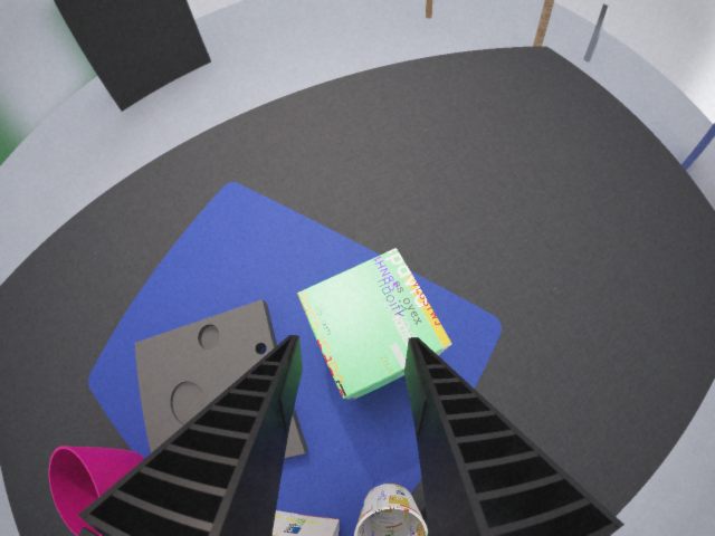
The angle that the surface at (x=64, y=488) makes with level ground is 90 degrees.
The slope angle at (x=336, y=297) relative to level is 0 degrees.
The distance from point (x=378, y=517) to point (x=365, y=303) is 17.1 centimetres.
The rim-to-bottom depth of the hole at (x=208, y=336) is 0.6 centimetres.
